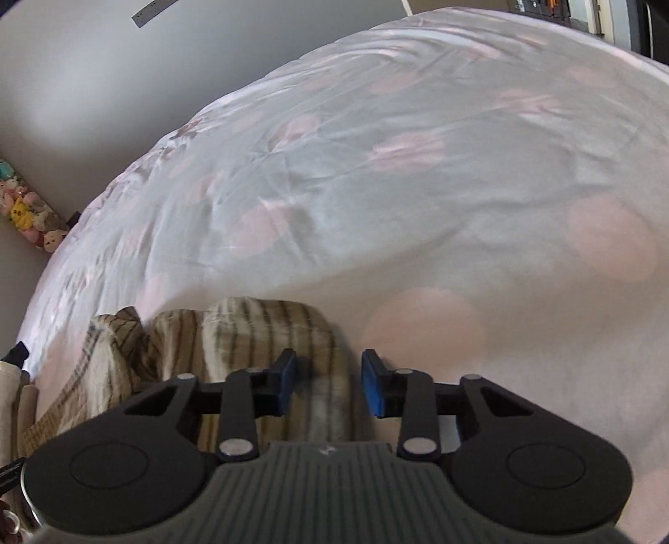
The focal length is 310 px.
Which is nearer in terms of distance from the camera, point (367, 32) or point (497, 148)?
point (497, 148)

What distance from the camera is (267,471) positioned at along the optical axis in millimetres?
49

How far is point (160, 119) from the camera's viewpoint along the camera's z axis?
50.25 inches

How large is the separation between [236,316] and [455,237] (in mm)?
139

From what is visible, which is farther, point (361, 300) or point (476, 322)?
point (361, 300)

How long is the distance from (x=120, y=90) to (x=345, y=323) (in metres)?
1.706

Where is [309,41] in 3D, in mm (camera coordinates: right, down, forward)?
(-93, -1139, 1162)

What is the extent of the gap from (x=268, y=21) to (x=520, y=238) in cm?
153.3

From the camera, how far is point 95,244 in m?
0.520

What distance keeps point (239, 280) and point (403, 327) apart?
0.469ft

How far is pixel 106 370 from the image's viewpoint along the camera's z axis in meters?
0.207

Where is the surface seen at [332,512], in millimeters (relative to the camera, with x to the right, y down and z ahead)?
(0, 37, 40)

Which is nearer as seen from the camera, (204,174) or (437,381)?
(437,381)

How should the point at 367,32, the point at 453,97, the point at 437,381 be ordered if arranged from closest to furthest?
the point at 437,381, the point at 453,97, the point at 367,32

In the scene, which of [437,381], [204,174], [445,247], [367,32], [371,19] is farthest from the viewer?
[371,19]

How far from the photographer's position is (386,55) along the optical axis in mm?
429

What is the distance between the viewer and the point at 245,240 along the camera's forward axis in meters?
0.279

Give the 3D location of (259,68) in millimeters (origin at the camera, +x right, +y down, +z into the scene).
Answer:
(-333, -1023, 1227)

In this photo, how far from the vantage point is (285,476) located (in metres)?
0.048

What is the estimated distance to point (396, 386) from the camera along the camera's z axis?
96mm

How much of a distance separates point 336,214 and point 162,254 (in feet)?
0.762

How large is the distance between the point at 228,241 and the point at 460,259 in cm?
21.1

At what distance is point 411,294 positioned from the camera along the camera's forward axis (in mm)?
180
